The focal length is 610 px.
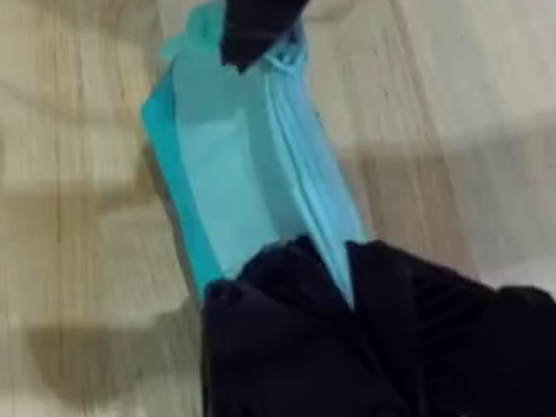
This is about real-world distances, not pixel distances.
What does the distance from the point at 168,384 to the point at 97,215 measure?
0.088 metres

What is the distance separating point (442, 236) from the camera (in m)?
0.321

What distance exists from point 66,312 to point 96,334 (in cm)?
1.8

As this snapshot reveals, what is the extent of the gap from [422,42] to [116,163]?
0.183m

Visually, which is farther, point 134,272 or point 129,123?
point 129,123

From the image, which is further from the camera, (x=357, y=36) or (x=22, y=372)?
(x=357, y=36)

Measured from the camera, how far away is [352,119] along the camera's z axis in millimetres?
332

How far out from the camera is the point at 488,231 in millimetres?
326

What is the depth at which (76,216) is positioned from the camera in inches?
11.46

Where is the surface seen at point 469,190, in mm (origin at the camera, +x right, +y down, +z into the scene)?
(97, -9, 331)

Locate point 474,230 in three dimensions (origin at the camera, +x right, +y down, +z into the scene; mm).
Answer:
(98, 11, 325)

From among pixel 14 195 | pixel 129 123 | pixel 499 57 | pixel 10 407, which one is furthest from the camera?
pixel 499 57

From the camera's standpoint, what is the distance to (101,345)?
0.904 feet

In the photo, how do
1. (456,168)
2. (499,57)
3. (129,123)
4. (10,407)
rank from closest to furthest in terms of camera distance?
(10,407)
(129,123)
(456,168)
(499,57)

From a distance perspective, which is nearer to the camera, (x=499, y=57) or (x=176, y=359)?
(x=176, y=359)

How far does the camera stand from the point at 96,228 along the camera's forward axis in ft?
0.956

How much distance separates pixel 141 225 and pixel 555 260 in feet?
0.681

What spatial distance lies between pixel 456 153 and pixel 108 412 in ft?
0.719

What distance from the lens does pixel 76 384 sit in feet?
0.881

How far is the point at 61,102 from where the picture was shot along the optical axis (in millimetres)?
307

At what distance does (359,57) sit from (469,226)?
0.108 metres

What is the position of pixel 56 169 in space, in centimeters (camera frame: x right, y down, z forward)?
(-11.2, -1.9, 29.6)

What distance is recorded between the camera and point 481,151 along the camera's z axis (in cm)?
33.9
